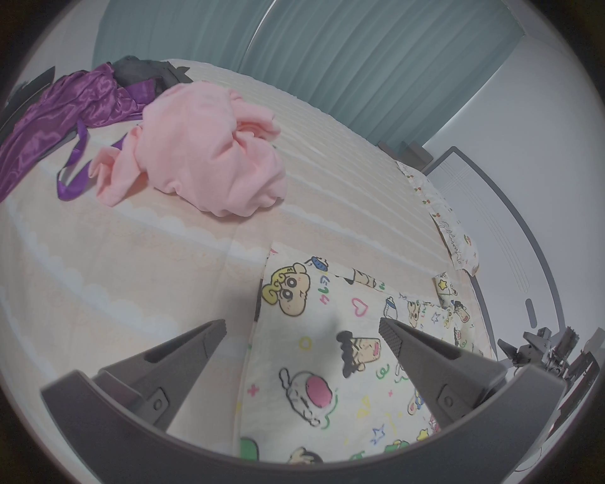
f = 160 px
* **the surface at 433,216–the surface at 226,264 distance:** 34 inches
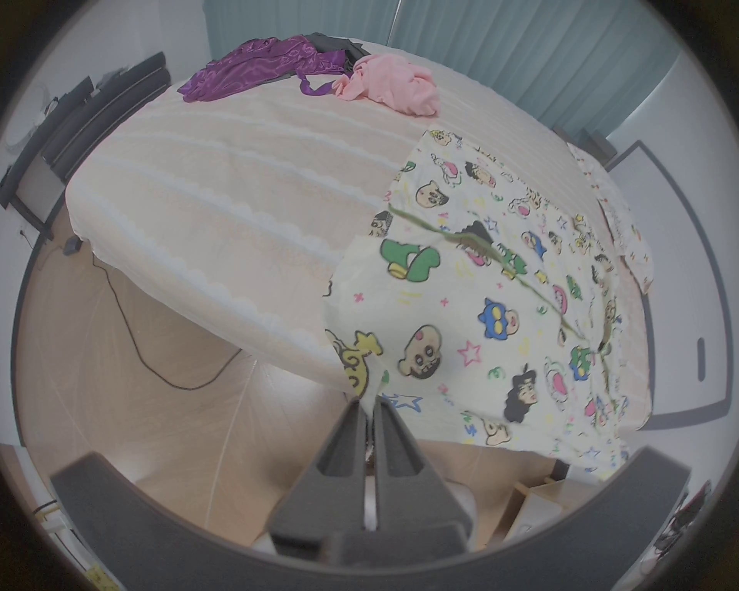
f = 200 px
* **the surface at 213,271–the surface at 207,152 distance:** 7 inches
